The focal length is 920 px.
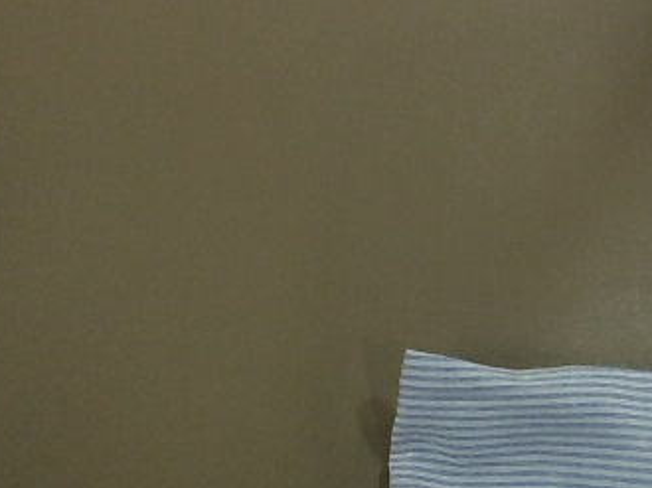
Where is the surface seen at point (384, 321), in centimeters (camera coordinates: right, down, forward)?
(1.6, 2.2, 25.7)

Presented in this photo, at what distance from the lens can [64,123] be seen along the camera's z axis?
11.10 inches

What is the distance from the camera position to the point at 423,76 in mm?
303

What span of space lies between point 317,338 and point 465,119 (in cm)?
9.2

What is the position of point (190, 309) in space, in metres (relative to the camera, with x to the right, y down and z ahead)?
(-0.037, 0.018, 0.254)

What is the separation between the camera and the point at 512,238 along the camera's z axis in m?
0.274

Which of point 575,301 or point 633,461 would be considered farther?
point 575,301

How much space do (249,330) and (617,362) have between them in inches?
4.11

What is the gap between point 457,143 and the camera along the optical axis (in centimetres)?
29.0

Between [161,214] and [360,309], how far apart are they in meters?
0.063

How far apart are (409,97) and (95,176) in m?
0.100

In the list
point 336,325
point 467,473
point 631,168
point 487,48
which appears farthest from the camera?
point 487,48

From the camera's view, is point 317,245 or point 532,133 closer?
point 317,245

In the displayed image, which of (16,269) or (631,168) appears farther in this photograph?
(631,168)

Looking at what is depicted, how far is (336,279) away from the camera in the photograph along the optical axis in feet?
0.860

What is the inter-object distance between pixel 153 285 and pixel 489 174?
10.7 centimetres

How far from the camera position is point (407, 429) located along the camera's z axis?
0.780 feet

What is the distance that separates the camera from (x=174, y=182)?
0.274 metres

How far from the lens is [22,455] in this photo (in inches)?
9.02

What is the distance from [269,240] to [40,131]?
0.247 ft

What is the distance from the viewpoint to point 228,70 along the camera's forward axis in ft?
0.976

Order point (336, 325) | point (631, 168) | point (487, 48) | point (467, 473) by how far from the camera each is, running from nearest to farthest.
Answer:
point (467, 473), point (336, 325), point (631, 168), point (487, 48)

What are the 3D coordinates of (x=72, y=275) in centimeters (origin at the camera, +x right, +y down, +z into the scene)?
(-6.9, 0.9, 25.6)
